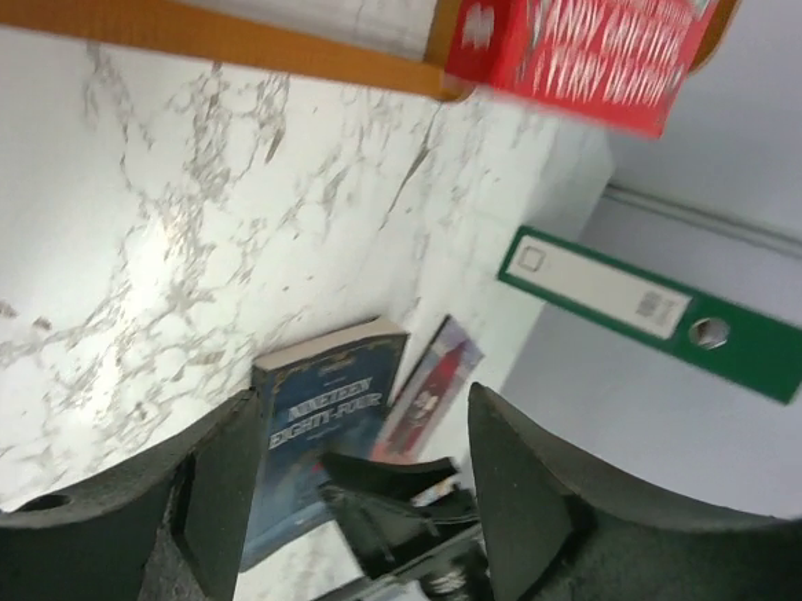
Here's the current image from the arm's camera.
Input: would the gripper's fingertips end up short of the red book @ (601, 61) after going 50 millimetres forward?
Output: Yep.
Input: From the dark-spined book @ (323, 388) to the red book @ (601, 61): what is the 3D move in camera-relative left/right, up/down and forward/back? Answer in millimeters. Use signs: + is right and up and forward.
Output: (+106, +127, -266)
